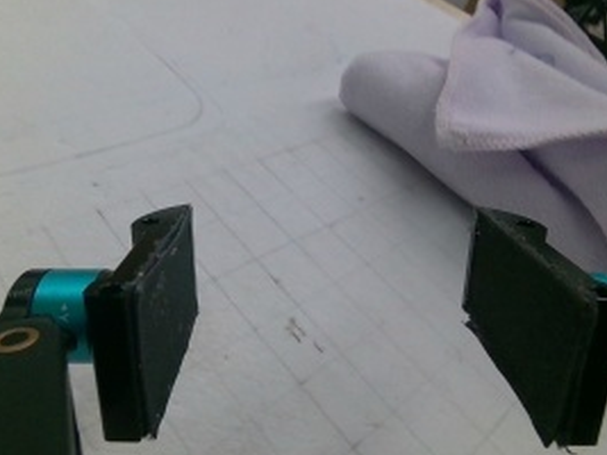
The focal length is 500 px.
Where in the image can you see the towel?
(551, 139)

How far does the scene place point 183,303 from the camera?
90 millimetres

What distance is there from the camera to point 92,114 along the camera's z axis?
0.219m

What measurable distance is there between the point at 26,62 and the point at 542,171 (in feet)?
0.825

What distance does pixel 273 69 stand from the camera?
11.78 inches

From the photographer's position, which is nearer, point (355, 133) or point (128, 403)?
point (128, 403)

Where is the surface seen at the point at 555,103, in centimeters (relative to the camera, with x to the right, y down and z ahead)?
(11.3, -5.6, 22.5)

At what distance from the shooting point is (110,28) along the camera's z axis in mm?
280

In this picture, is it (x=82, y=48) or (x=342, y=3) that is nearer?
(x=82, y=48)

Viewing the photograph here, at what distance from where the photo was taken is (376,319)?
0.598ft

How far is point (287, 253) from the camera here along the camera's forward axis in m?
0.193

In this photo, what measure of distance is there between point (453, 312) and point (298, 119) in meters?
0.131

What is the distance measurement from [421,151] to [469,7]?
9.260 feet

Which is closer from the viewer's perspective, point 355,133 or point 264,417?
point 264,417

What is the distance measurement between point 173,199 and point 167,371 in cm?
12.5

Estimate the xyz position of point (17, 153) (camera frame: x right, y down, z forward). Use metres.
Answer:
(-0.113, -0.029, 0.190)

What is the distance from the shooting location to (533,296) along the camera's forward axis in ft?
0.270

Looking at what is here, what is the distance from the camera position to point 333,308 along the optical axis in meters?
0.181
